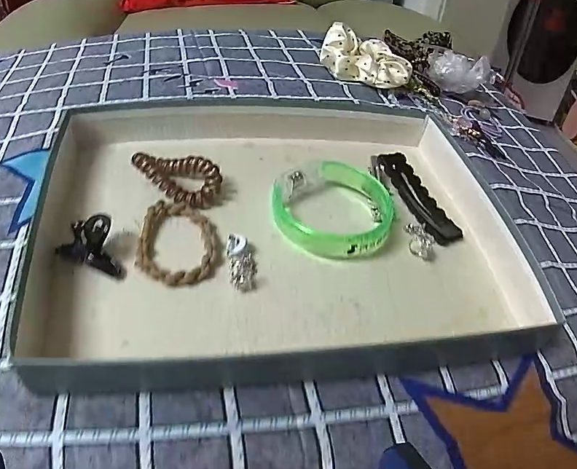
From the camera, how far is the spot at (445,117)?
a: 818 millimetres
b: 243 millimetres
c: 446 millimetres
Answer:
c
Along the viewing direction, how far away is the spot at (62,207)?
a: 32 millimetres
b: 126 millimetres
c: 64 millimetres
d: 250 millimetres
Answer:
d
Range to the spot at (81,237)?
a: 222 millimetres
b: 485 millimetres
c: 2307 millimetres
d: 1057 millimetres
Answer:
a
how much farther is the spot at (420,55) compared to the spot at (191,395)
a: 323 millimetres
b: 188 millimetres
Answer:
a
What is the distance between the camera and the spot at (395,344)?
a: 106 millimetres
b: 191 millimetres
c: 342 millimetres
Answer:
b
Range to the spot at (269,466)?
a: 106 millimetres
b: 173 millimetres
Answer:
b
what's the real distance the spot at (62,207) to the spot at (81,237)
a: 12 millimetres
b: 22 millimetres
c: 43 millimetres
d: 6 millimetres
Answer:
c
